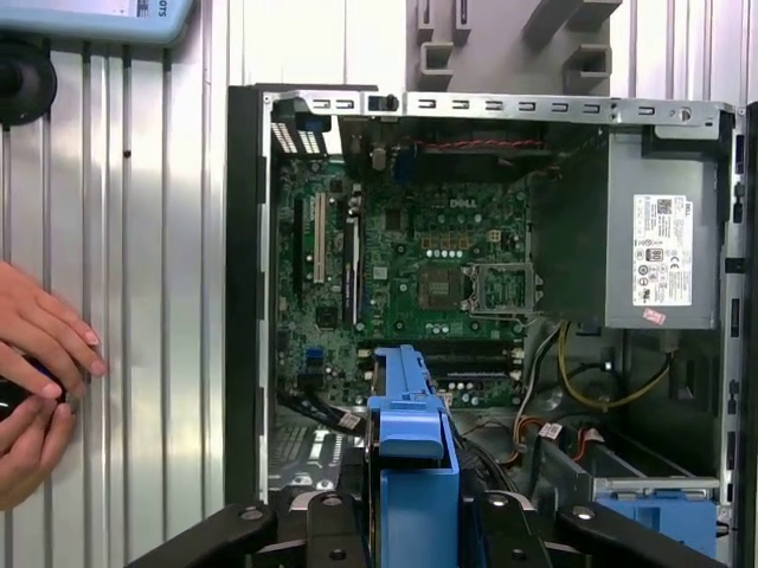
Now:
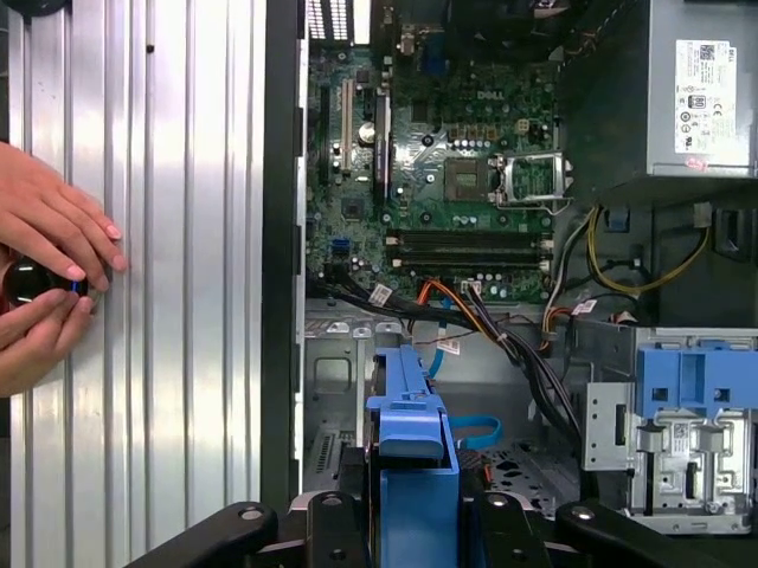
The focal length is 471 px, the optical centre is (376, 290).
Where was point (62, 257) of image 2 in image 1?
[38, 375]
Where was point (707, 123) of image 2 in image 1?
[665, 276]
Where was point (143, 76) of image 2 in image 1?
[120, 180]
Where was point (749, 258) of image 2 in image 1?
[705, 408]
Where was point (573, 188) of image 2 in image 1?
[543, 303]
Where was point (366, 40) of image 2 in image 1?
[339, 151]
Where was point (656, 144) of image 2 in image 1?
[614, 297]
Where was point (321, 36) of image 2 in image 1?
[293, 150]
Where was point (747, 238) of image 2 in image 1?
[703, 389]
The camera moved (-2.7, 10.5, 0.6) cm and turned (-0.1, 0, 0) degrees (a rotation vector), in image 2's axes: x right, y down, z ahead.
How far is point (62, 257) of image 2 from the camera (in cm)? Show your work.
Match in image 1: (38, 375)
Lens distortion: small
Without the rotation = (38, 375) rotated by (0.1, 0, 0) degrees = (38, 374)
Parallax in y = 374 − 257 = 117 px
Pixels from centre = 374 − 290 = 84 px
Depth = (focal length × move down − pixels from centre × move ahead) ÷ parallax = (471 × 10.5 − 84 × 0.6) ÷ 117 = (4945.5 − 50.4) ÷ 117 = 4895.1 ÷ 117 = 41.8 cm
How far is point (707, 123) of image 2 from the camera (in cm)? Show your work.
Match in image 1: (665, 276)
Lens distortion: small
Without the rotation = (665, 276) rotated by (0.1, 0, 0) degrees = (665, 275)
Parallax in y = 275 − 123 = 152 px
Pixels from centre = 275 − 290 = -15 px
Depth = (focal length × move down − pixels from centre × move ahead) ÷ parallax = (471 × 10.5 − (-15) × 0.6) ÷ 152 = (4945.5 − (-9)) ÷ 152 = 4954.5 ÷ 152 = 32.6 cm
